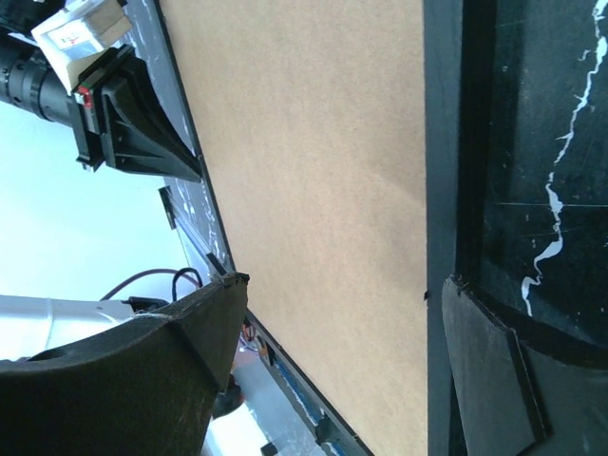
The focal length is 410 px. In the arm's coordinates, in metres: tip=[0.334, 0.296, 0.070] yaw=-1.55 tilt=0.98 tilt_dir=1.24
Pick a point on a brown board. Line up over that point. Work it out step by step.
Brown board: pixel (301, 70)
Going straight down, the gripper lands at: (424, 241)
Error right in the picture: about -0.099 m
Error up in the picture: about 0.050 m
Picture right, in the arm's axes = (cos(yaw), sin(yaw)) = (cos(-1.55), sin(-1.55)) = (0.021, -1.000)
Picture up, in the arm's axes = (-sin(yaw), cos(yaw)) = (1.000, 0.021)
Move = error right * picture right + error up * picture up = -0.099 * (0.021, -1.000) + 0.050 * (1.000, 0.021) = (0.048, 0.100) m
New position = tip + move = (0.334, 0.296) + (0.048, 0.100) = (0.382, 0.396) m
Distance to move = sqrt(0.048^2 + 0.100^2) = 0.111 m
Lined up before moving (within 0.02 m)? 0.111 >= 0.02, so no
